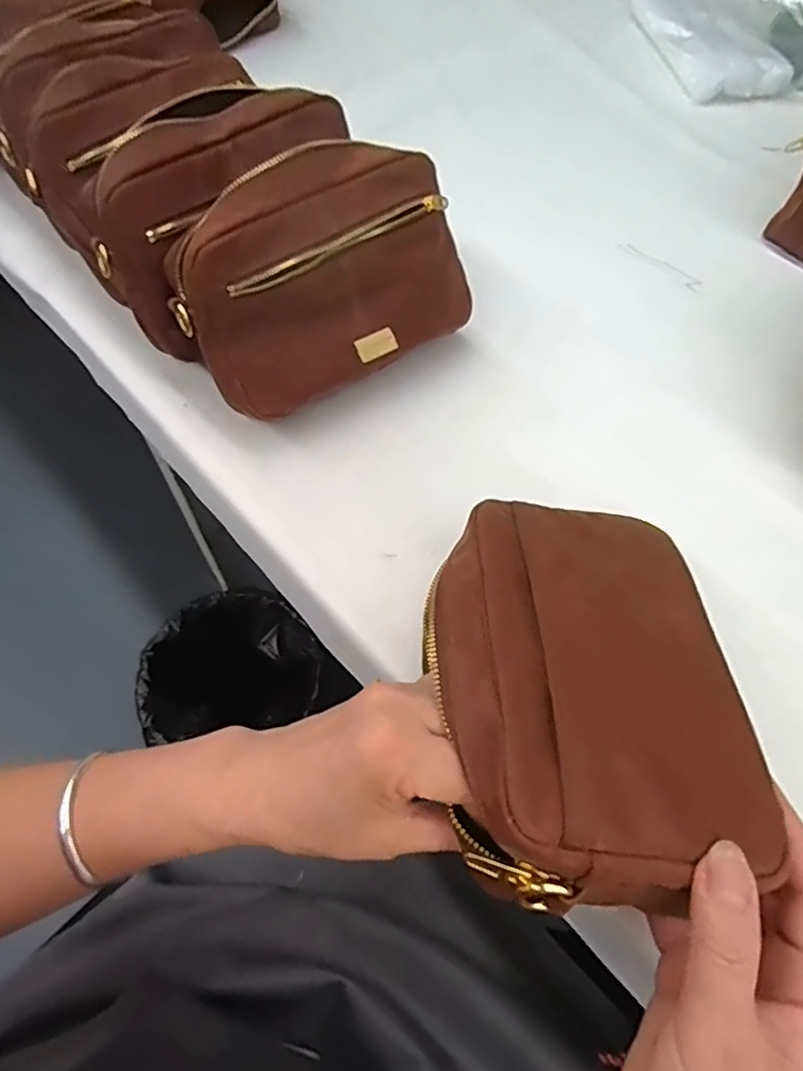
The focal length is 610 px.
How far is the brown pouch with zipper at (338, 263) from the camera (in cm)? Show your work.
Opposite edges: (188, 326), (443, 198)
Physical span ≈ 18.5 cm
Span in the image = √((443 - 188)² + (326 - 198)²) = 285 px
Depth = focal length × physical span / span in the image = 610 × 18.5 / 285 = 39.6 cm
